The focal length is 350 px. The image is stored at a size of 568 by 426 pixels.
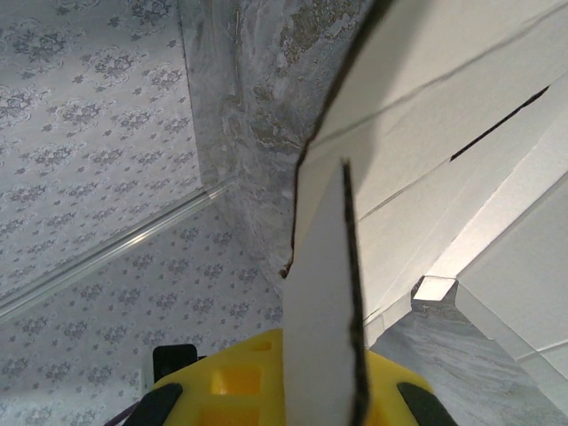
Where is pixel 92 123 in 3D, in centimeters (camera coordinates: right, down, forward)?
(-28.3, -13.2, 50.6)

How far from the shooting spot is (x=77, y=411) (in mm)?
721

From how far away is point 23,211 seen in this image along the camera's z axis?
1.859 feet

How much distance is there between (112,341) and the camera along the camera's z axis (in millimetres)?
779

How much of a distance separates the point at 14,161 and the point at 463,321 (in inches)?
22.79

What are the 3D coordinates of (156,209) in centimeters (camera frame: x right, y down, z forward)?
(-31.8, -0.9, 85.6)

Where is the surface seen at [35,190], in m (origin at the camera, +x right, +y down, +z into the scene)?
(-0.397, -0.037, 0.544)

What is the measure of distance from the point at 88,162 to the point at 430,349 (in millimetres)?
567

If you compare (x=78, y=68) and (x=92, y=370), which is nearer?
(x=78, y=68)

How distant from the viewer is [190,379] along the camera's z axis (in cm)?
6.5

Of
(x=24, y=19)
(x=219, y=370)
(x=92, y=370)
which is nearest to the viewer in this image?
(x=219, y=370)

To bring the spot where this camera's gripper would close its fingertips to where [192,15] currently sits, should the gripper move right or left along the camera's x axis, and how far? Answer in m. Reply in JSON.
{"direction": "left", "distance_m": 0.111}

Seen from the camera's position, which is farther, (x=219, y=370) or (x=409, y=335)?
(x=409, y=335)

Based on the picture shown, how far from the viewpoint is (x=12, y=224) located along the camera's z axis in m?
0.578

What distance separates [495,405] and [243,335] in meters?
0.600

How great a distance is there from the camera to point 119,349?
2.542 feet

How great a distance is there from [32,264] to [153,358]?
23.27 inches

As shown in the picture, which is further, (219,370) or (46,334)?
(46,334)

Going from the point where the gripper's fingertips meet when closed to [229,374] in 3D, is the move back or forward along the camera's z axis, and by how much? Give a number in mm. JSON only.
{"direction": "back", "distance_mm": 22}

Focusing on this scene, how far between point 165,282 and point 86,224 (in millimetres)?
228

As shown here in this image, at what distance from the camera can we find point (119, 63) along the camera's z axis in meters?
0.449

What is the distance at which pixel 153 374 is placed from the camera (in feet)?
0.931

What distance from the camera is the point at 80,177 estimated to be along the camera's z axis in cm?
58.7

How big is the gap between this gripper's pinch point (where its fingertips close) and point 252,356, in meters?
0.022

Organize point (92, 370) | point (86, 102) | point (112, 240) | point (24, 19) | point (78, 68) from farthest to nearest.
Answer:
point (112, 240) > point (92, 370) > point (86, 102) > point (78, 68) > point (24, 19)

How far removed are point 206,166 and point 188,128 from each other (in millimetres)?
113

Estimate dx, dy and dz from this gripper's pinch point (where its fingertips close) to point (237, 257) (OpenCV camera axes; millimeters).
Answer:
(-124, 79, 798)
